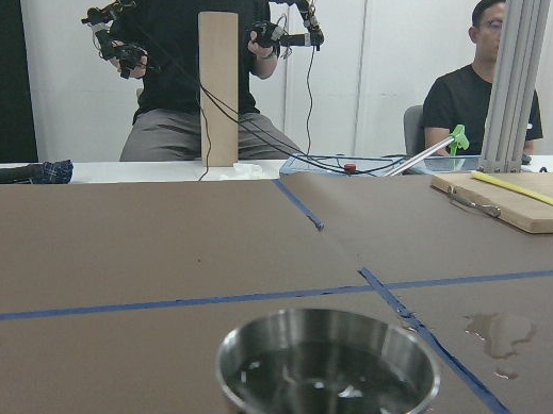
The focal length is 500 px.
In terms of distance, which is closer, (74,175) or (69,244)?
(69,244)

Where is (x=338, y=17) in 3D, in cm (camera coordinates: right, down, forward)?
(32.3, -99.0, 263.6)

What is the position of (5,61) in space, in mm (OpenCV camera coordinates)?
(-1186, -639, 2202)

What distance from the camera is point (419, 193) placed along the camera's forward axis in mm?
727

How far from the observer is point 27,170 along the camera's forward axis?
1.03 metres

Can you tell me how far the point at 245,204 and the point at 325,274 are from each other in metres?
0.23

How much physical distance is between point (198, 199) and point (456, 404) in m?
0.46

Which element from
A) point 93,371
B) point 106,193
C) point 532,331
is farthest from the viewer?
point 106,193

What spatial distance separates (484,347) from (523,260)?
18.9 cm

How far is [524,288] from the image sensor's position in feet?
1.39

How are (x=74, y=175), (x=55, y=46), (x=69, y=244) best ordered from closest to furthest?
1. (x=69, y=244)
2. (x=74, y=175)
3. (x=55, y=46)

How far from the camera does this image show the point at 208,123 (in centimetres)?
133.1

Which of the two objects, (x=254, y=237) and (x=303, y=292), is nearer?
(x=303, y=292)

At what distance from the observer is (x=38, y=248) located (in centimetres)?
48.4

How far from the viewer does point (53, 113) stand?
7.870 ft

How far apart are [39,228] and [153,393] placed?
0.33m

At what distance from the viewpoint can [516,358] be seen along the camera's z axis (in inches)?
12.60

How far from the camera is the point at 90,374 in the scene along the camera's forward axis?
29.3cm

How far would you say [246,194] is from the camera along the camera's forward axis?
697 mm

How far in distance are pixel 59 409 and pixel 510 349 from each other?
11.18 inches

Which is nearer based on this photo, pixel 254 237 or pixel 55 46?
pixel 254 237

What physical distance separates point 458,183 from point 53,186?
22.82 inches

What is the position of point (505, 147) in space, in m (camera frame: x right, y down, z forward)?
(0.383, -0.100, 0.833)
